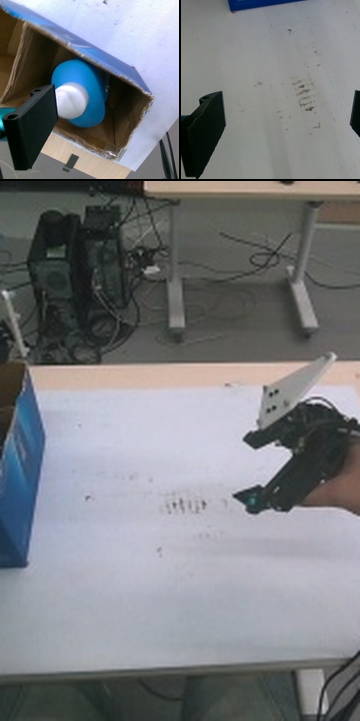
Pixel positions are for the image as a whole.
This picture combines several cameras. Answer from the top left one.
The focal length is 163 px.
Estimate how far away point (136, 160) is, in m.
0.401
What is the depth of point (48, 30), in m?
0.168
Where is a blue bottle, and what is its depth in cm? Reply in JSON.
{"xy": [83, 92], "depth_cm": 14.8}
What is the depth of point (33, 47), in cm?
19.0
